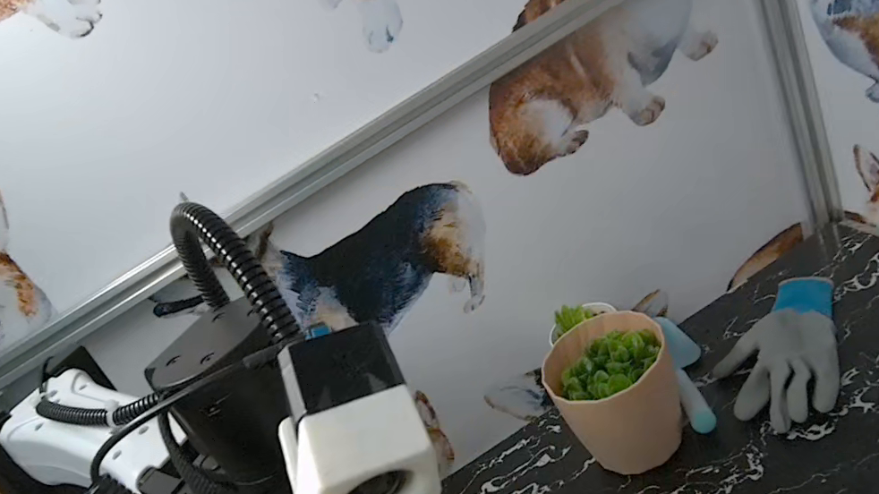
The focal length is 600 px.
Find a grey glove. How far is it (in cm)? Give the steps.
Position in the image: (790, 339)
Edge pixels: (754, 326), (837, 394)
Apparent span = sqrt((837 - 754)^2 + (394 - 326)^2) = 107 px
Actual span: about 11.5 cm
Distance from the camera = focal length * actual span / apparent span = 600 * 11.5 / 107 = 64.5 cm
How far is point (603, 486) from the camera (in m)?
0.669
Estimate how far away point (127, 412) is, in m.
0.363
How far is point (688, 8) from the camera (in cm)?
74.2
